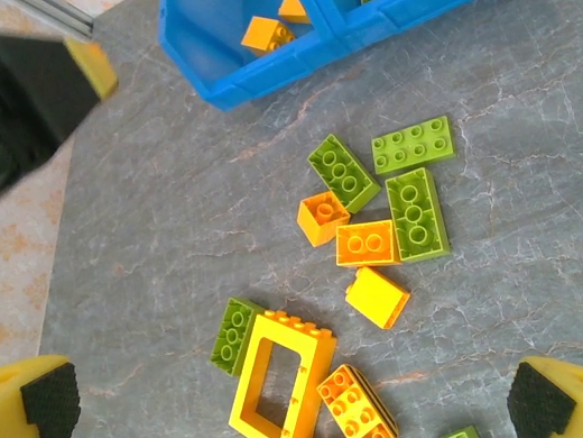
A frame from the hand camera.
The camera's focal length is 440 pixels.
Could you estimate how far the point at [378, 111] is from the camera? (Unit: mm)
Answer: 381 mm
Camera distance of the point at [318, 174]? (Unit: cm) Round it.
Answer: 41 cm
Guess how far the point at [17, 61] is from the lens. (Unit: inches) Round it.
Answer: 8 in
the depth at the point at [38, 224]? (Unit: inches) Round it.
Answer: 29 in
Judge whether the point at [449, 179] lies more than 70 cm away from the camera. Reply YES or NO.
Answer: NO
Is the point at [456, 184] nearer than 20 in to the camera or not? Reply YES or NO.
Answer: YES
